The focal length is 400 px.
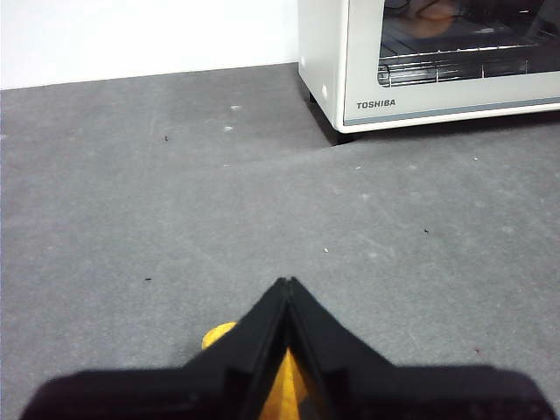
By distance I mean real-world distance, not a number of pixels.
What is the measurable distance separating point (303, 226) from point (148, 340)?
14.8 centimetres

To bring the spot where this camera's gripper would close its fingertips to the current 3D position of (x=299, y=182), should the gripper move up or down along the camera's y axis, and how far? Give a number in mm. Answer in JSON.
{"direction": "up", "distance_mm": 57}

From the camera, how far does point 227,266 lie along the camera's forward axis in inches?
11.72

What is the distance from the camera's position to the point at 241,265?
0.297 m

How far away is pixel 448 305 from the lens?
26.0 centimetres

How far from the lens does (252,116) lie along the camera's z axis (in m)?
0.528

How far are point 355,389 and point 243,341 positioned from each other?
41 millimetres

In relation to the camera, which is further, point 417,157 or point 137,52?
point 137,52

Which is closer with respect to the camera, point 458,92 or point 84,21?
point 458,92

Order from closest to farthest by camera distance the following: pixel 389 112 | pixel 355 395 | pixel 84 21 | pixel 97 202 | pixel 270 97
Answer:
1. pixel 355 395
2. pixel 97 202
3. pixel 389 112
4. pixel 270 97
5. pixel 84 21

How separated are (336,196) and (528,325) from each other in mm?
181

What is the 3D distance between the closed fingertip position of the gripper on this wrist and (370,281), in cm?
16.9

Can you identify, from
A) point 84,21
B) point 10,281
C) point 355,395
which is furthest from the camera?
point 84,21

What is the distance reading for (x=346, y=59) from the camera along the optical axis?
0.377 meters

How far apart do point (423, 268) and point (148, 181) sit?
0.273 meters

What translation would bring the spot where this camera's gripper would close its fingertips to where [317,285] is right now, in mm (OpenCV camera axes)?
(20, 23, 156)

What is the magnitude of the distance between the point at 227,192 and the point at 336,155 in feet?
0.427

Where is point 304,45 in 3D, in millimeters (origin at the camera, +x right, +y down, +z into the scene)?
(23, -212, 509)

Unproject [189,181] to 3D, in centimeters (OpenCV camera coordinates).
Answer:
(-9.8, -2.9, 39.9)

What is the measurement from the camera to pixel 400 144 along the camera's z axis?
1.457 ft

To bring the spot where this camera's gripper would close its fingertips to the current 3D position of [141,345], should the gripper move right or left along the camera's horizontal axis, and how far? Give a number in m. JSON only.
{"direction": "left", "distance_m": 0.090}

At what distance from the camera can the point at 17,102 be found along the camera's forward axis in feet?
1.974

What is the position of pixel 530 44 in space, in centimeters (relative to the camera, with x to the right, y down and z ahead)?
(24.7, -16.8, 40.2)

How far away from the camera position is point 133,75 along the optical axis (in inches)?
27.20

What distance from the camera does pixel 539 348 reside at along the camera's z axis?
0.232 m

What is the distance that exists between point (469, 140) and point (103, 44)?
1.901 feet
